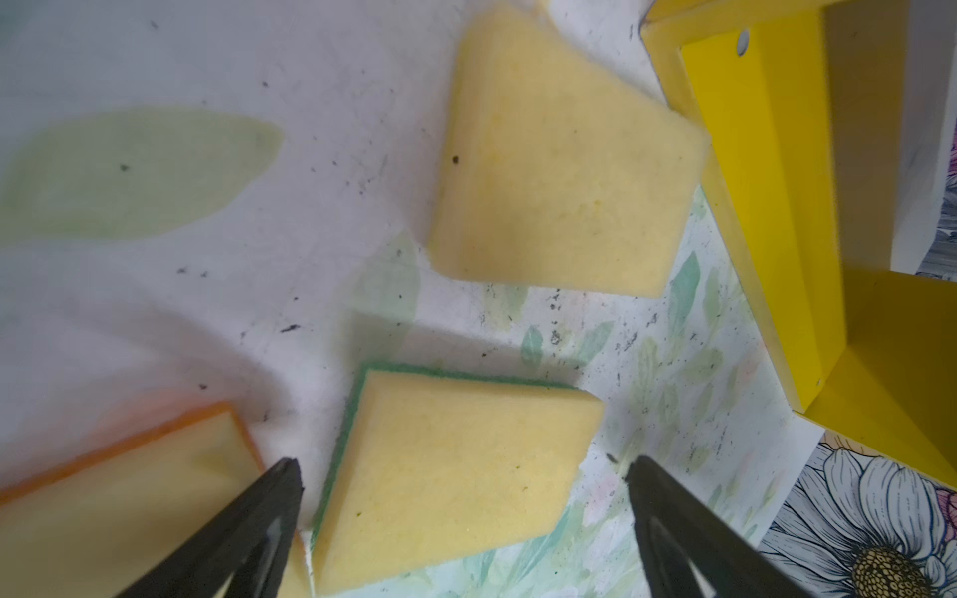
- Tell me how much farther the gripper must advance to line up with the pale yellow sponge near 573,165. [inches] Reply in plain English.
- Measured along the approach axis, the fingertips are short of the pale yellow sponge near 573,165 by 2.1 in.
- Estimate the sideways and vertical offset of the pale yellow sponge near 573,165 from the gripper's line of sight. [inches] Reply in plain English.
- The lateral and vertical move bringing the gripper in line with the pale yellow sponge near 573,165 is 1.4 in to the right and 2.8 in up.
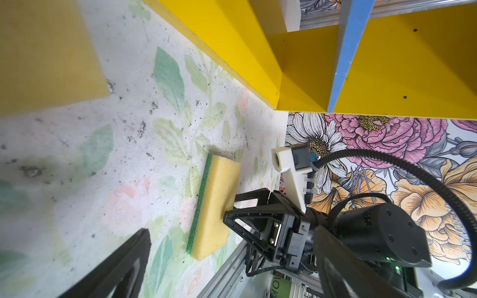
- Tell me how much farther the gripper must advance to line up with the sponge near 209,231. [inches] Reply in plain English.
- Measured along the approach axis, the fingertips are short of the sponge by 3.1 in.
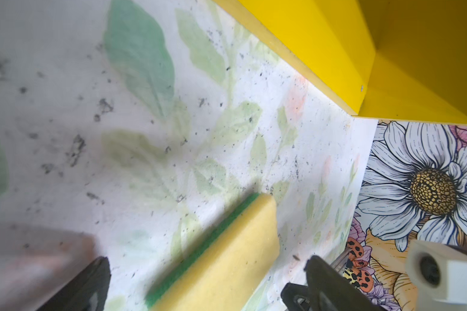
- Tell me how much farther the gripper must advance to line up with the sponge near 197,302. [inches] Reply in plain English.
- Measured along the approach axis, the fingertips are short of the sponge by 0.5 in.
